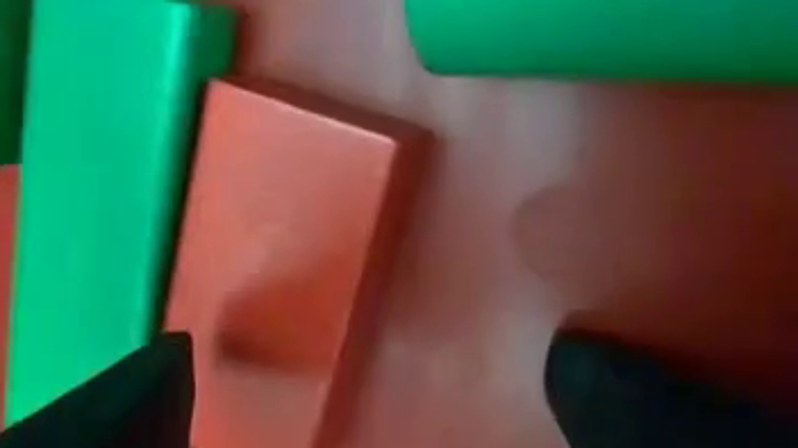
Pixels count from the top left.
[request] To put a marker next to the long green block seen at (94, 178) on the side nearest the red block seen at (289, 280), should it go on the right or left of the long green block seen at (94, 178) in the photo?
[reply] Right
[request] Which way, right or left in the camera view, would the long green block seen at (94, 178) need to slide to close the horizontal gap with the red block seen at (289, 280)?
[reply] Right
